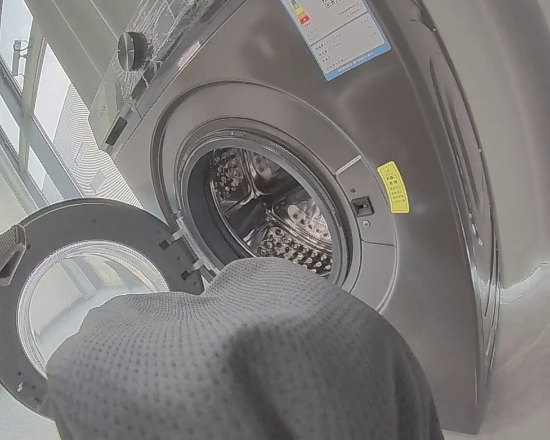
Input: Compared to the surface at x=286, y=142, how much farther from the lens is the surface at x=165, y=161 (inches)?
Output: approx. 5.8 inches
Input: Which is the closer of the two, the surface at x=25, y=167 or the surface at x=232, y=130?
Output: the surface at x=232, y=130
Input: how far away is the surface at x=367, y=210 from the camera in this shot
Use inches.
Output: approx. 13.1 inches
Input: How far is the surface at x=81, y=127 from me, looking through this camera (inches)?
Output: approx. 75.2 inches
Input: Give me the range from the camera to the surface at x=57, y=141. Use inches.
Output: approx. 86.1 inches
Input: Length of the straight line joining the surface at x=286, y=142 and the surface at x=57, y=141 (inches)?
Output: approx. 108.3 inches
